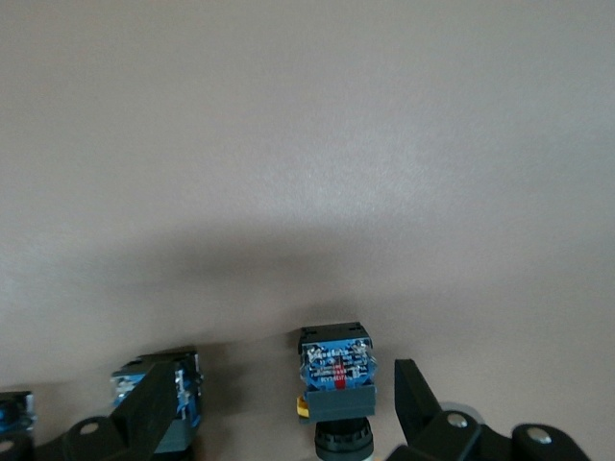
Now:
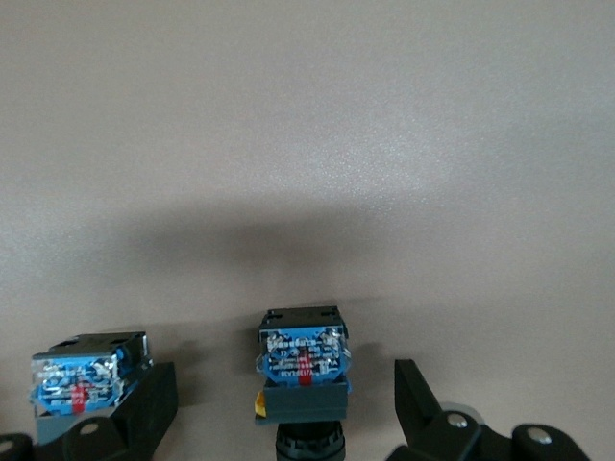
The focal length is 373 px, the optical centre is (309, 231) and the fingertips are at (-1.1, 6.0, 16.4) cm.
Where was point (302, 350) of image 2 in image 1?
[337, 359]
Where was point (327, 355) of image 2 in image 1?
[357, 362]
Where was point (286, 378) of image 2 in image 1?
[325, 383]
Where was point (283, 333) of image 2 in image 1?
[321, 346]
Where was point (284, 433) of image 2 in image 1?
[323, 430]
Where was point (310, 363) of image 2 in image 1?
[344, 369]
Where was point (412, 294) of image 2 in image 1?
[421, 296]
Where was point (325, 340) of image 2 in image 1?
[355, 350]
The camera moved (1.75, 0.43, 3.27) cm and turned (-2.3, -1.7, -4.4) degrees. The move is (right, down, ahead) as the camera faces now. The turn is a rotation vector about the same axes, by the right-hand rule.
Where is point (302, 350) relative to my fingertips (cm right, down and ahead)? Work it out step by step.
Same point in image 1: (337, 359)
Lens distortion: small
Corrected for the turn = (337, 359) rotated by (2.3, 1.7, 4.4) degrees = (338, 345)
Disparity in x = 338 − 302 = 36 px
Pixels from centre = 338 − 309 = 29 px
Depth = (focal length × move right − pixels from centre × move ahead) ÷ disparity = (373 × 1.75 − 29 × 3.27) ÷ 36 = (652.75 − 94.83) ÷ 36 = 557.92 ÷ 36 = 15.5 cm
Right of the camera = (x − centre x) × depth ÷ focal length = (302 − 309) × 15.5 ÷ 373 = -0.3 cm
Down from the camera = (y − centre y) × depth ÷ focal length = (350 − 231) × 15.5 ÷ 373 = 4.9 cm
Offset = (right, down, depth) − fingertips = (-0.3, 4.9, 15.5) − (-1.1, 6.0, 16.4) = (0.8, -1.1, -0.9) cm
Between the fingers? maybe
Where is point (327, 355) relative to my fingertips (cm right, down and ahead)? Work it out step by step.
Same point in image 1: (357, 362)
Lens distortion: small
Corrected for the turn = (357, 362) rotated by (2.3, 1.7, 4.4) degrees = (358, 350)
Disparity in x = 358 − 327 = 31 px
Pixels from centre = 358 − 309 = 49 px
Depth = (focal length × move right − pixels from centre × move ahead) ÷ disparity = (373 × 1.75 − 49 × 3.27) ÷ 31 = (652.75 − 160.23) ÷ 31 = 492.52 ÷ 31 = 15.9 cm
Right of the camera = (x − centre x) × depth ÷ focal length = (327 − 309) × 15.9 ÷ 373 = 0.8 cm
Down from the camera = (y − centre y) × depth ÷ focal length = (355 − 231) × 15.9 ÷ 373 = 5.3 cm
Offset = (right, down, depth) − fingertips = (0.8, 5.3, 15.9) − (-1.1, 6.0, 16.4) = (1.9, -0.7, -0.5) cm
Between the fingers? yes
